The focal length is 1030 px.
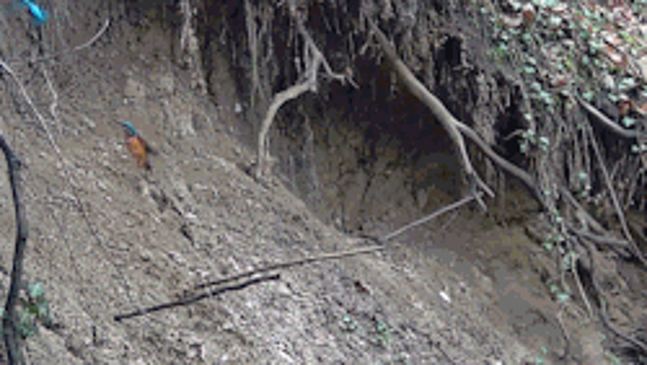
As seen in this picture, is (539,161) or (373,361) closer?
(373,361)

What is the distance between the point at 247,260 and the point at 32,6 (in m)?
1.89

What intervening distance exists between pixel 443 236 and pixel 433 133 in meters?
0.73

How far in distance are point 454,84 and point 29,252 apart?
3.36m

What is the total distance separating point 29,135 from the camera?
5.58 m

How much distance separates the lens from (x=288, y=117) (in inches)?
275

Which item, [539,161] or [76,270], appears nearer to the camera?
[76,270]

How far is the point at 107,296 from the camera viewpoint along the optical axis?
512 centimetres

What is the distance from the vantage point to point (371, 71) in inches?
280

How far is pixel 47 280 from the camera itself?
486cm

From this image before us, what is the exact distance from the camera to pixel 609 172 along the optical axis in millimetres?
7651

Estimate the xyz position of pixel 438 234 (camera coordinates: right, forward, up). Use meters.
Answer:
(0.79, 7.31, -0.36)

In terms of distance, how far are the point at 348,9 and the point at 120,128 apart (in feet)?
5.61

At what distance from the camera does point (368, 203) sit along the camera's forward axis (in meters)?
7.24

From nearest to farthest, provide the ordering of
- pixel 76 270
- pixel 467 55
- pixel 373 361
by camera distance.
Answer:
1. pixel 76 270
2. pixel 373 361
3. pixel 467 55

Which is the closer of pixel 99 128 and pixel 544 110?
pixel 99 128

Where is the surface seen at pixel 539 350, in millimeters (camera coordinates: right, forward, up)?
(1419, 6996, -1111)

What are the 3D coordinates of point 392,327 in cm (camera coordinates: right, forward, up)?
(40, 624, -86)

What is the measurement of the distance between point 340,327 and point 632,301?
103 inches

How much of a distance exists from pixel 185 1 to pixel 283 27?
74 cm

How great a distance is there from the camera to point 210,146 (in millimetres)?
6465

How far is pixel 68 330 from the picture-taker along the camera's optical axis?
4.74 metres

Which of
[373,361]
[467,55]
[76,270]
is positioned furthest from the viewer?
[467,55]
